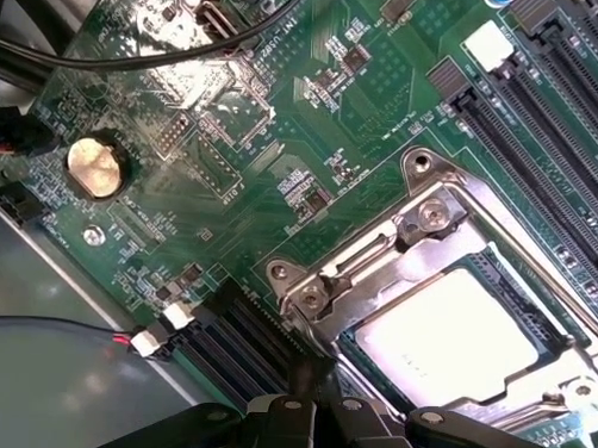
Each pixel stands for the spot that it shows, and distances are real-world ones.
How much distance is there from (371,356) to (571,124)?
0.087m

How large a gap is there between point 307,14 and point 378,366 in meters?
0.108

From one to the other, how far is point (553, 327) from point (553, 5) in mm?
86

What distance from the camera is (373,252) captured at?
139 millimetres

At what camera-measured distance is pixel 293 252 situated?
0.502 feet

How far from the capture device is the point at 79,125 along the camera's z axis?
0.505ft

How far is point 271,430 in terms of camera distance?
0.307 feet

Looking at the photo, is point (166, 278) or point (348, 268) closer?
point (348, 268)

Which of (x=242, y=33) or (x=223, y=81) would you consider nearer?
(x=242, y=33)

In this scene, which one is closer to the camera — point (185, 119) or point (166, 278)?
point (185, 119)

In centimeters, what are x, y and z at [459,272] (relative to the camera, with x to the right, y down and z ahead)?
(4.5, 1.4, 13.4)

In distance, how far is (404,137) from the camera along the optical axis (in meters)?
0.132

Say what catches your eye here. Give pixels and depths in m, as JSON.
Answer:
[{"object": "cpu", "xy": [449, 336], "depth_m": 0.142}, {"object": "motherboard", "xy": [254, 155], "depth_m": 0.144}, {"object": "metal-framed socket", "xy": [419, 223], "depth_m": 0.133}]

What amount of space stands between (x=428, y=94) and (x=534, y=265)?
5.6 cm

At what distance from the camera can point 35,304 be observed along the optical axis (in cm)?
15.6

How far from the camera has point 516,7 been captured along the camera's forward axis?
99 millimetres

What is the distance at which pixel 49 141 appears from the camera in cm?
15.4

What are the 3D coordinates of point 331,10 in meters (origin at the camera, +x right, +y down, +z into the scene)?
(0.008, -0.055, 0.124)
